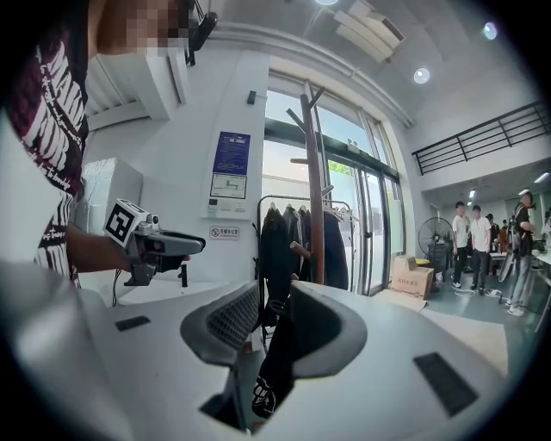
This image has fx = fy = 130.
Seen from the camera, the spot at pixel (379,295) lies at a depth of 1.81 m.
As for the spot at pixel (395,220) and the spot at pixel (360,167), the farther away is the spot at pixel (395,220).
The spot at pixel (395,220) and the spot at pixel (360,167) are 1.57 m apart.
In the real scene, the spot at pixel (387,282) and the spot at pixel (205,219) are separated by 3.27 m, point to point.
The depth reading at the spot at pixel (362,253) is 1.85 m.
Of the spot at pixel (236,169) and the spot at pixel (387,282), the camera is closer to the spot at pixel (236,169).
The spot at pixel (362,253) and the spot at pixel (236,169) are 2.16 m apart.
